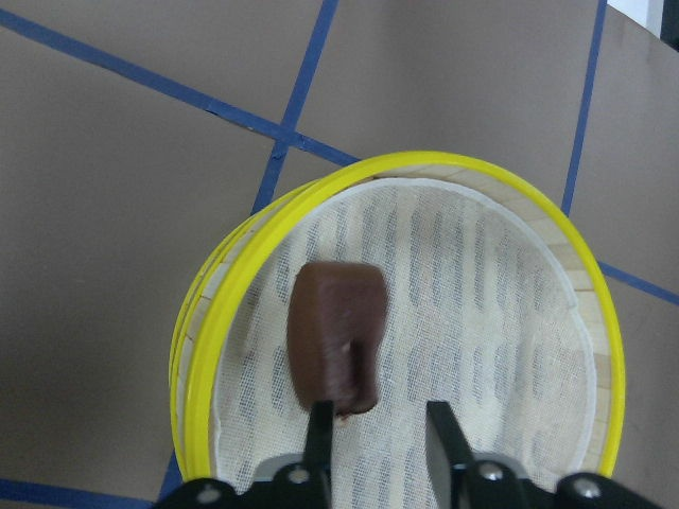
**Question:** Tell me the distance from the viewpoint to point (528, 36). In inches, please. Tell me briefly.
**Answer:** That's 16 in.

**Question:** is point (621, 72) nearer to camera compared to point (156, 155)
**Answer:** No.

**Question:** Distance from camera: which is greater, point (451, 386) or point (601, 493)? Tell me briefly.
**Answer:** It would be point (451, 386).

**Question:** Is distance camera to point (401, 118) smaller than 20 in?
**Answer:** Yes.

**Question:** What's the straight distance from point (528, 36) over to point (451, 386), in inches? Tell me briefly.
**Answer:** Straight line: 12 in.

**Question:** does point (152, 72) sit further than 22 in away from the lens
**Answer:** No.

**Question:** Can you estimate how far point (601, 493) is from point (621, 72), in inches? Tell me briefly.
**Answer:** Looks like 18 in.

